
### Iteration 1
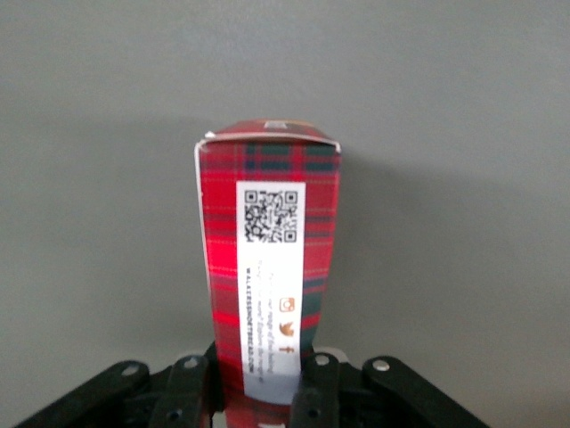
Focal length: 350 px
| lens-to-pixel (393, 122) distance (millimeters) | 274 |
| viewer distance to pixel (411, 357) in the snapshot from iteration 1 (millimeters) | 365 |

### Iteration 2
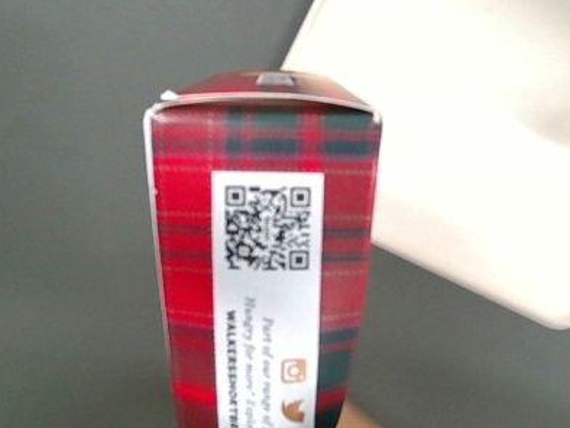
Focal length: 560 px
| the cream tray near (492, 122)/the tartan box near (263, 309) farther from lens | cream tray |
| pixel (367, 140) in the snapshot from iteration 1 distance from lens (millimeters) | 280 |

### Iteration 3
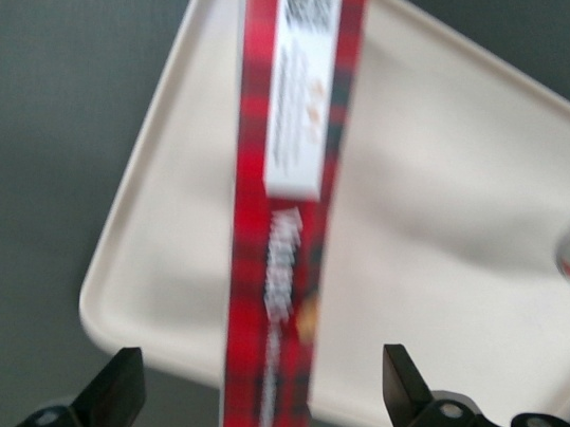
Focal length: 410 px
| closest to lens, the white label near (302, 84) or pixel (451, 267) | white label near (302, 84) |
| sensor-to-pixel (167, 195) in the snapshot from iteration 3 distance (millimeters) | 248 |
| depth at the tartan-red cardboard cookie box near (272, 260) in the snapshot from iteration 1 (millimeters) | 105 |
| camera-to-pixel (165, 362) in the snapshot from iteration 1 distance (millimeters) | 374 |
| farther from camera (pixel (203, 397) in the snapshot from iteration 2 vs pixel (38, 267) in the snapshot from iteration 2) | pixel (38, 267) in the snapshot from iteration 2 |
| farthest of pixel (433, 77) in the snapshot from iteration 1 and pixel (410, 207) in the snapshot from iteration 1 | pixel (410, 207) in the snapshot from iteration 1 |
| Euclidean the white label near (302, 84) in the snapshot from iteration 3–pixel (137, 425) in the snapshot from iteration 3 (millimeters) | 284 |
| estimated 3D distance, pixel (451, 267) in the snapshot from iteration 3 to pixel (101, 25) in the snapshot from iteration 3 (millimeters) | 259 |
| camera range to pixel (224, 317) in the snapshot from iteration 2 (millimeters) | 107 |
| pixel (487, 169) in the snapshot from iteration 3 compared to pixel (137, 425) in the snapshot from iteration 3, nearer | pixel (487, 169) in the snapshot from iteration 3 |
